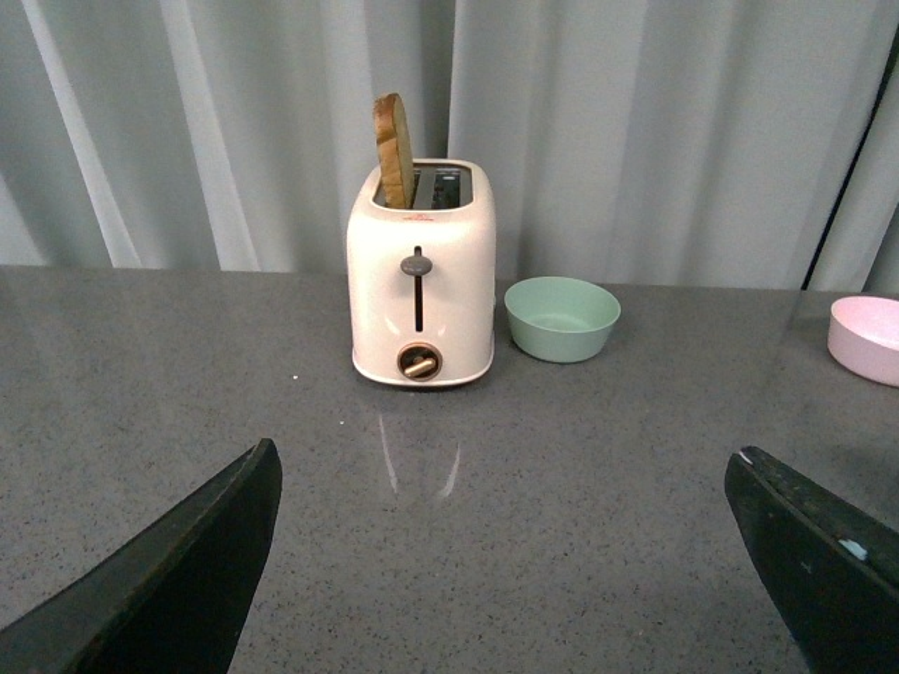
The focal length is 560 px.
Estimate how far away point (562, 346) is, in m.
0.549
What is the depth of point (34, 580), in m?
0.352
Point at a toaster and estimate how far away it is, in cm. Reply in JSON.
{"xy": [419, 260], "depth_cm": 43.3}
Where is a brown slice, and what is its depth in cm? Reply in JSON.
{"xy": [395, 148], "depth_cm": 48.1}
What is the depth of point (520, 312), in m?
0.624
